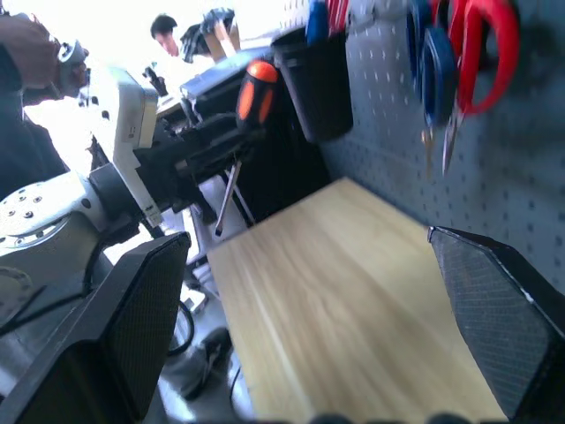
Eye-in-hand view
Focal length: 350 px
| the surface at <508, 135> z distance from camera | 27 centimeters |
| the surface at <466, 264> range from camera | 8 centimeters |
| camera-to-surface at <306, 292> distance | 46 centimeters |
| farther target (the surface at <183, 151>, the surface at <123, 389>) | the surface at <183, 151> |
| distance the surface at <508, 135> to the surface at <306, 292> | 29 centimeters |
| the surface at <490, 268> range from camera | 8 centimeters |
